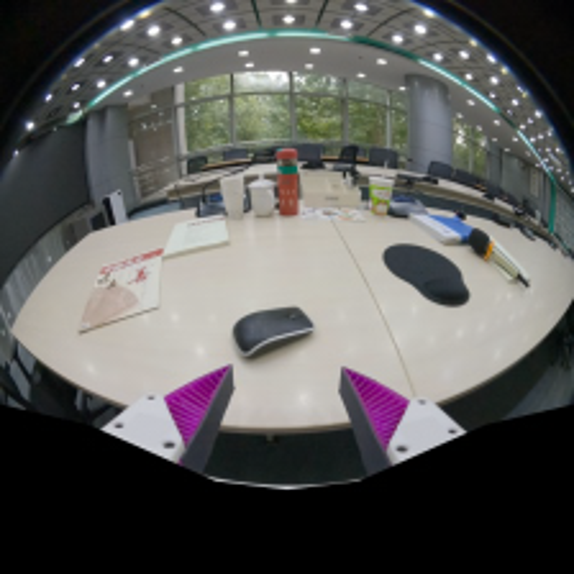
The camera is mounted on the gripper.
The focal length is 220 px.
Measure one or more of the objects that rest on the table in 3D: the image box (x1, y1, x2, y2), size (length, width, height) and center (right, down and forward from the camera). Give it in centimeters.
black computer mouse: [233, 308, 313, 356], [9.9, 5.5, 2.7], [-1.9, 6.0, 29.4] cm

